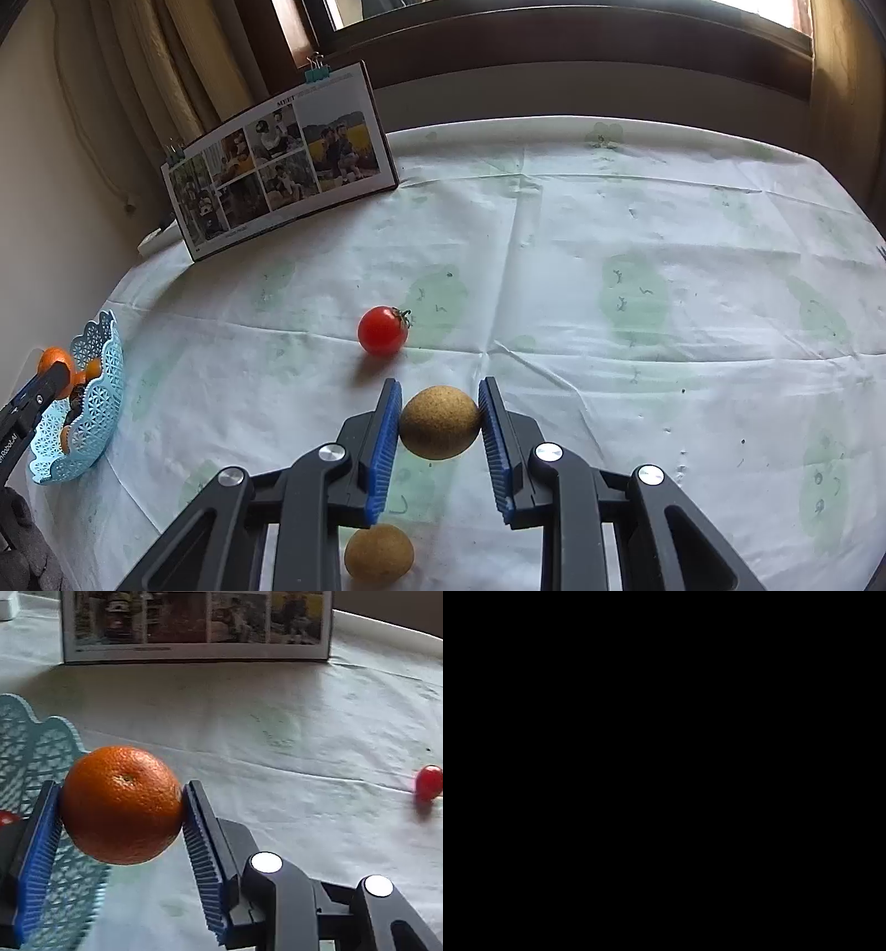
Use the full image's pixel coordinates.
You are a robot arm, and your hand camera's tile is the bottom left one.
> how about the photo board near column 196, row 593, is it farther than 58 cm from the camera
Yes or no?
no
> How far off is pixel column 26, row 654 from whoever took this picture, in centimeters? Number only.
34.2
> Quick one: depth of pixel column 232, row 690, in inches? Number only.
13.7
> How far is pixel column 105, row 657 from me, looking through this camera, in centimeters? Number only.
34.7
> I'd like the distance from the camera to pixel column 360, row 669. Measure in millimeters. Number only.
416
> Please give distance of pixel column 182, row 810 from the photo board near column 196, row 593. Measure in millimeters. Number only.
291
